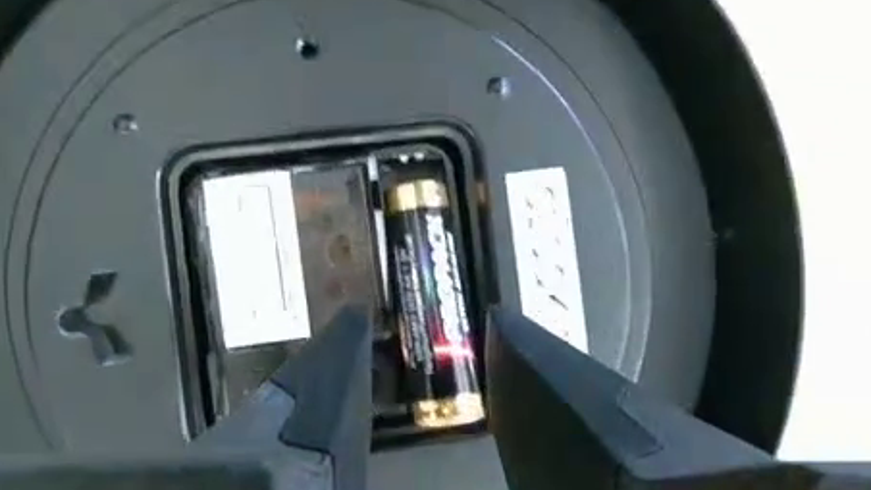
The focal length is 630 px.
How far is it from the fingertips to the clock located at (20, 265) in cm?

9.4 cm

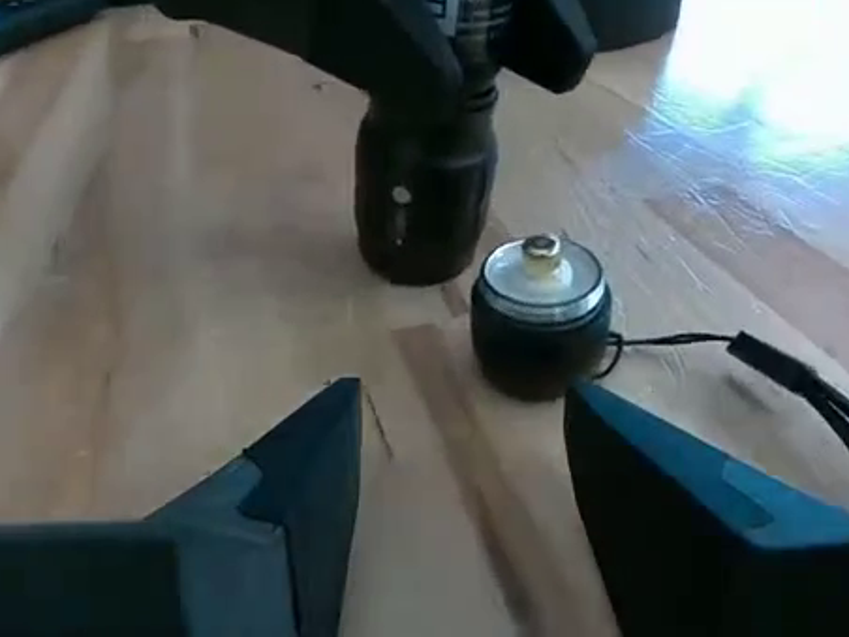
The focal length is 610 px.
How far is it from the fingertips to the nearby tail cap located at (541, 316) in cm?

2.1 cm

